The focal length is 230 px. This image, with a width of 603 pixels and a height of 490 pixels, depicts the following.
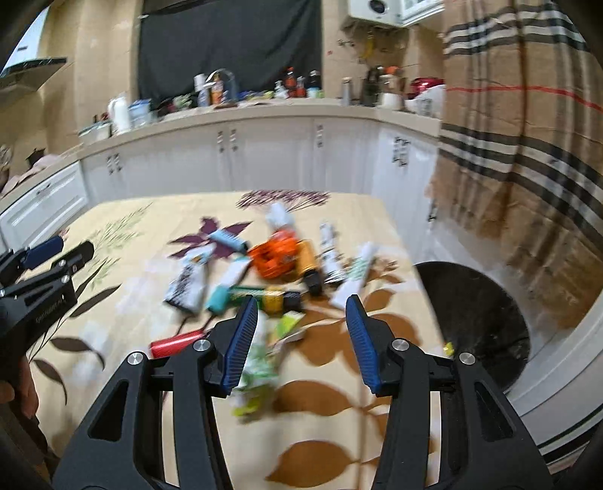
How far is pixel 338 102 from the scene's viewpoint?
1430 millimetres

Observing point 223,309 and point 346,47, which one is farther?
point 346,47

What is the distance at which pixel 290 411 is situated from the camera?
136 mm

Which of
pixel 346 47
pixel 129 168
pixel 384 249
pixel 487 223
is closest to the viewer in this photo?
pixel 384 249

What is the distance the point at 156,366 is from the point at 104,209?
619 millimetres

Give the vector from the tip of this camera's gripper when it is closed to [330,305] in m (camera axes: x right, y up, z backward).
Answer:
(0.026, -0.025, -0.094)

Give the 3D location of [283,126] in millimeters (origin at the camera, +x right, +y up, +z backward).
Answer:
(-97, 588, -1066)

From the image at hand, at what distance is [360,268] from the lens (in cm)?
25.0

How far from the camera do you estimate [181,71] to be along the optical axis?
48.90 inches

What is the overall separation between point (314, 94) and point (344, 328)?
5.632 ft

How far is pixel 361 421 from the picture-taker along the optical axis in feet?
0.418

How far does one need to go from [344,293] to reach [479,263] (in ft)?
1.673

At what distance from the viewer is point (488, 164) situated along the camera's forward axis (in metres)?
0.368

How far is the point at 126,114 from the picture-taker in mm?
1042

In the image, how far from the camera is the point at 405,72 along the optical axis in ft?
3.778

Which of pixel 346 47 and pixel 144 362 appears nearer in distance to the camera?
pixel 144 362

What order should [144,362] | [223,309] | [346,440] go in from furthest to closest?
[223,309] → [346,440] → [144,362]

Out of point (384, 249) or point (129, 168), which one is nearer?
point (384, 249)

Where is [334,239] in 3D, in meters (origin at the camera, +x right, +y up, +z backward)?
(0.043, 0.006, -0.318)

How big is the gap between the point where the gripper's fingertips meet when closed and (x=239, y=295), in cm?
10.0

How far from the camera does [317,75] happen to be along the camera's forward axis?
1.380m

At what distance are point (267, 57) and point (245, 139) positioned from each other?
850mm

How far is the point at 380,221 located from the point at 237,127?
99.6 centimetres

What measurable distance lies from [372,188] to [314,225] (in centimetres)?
105.6

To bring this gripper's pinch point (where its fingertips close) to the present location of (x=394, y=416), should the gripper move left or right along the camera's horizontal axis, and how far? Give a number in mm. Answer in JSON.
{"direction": "right", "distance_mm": 24}

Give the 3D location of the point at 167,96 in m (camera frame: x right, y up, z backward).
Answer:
(-1.059, 1.147, -1.316)

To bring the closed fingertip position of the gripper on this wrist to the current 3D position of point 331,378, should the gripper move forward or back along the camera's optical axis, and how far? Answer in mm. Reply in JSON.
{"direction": "forward", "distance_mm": 30}
